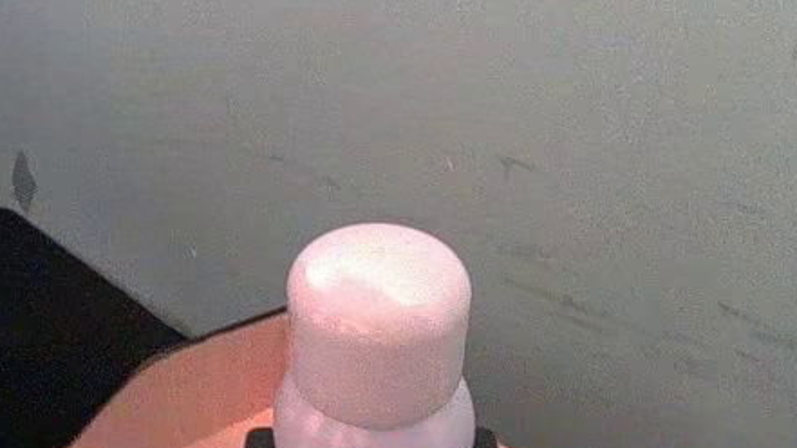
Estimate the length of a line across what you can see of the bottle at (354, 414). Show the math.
Physical size: about 3.8 cm
Endpoints: (275, 418), (472, 410)
Size in the image = sqrt((472 - 275)^2 + (418 - 410)^2) = 197 px
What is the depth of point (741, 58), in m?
0.26
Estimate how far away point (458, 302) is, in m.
0.12
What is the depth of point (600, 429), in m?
0.34
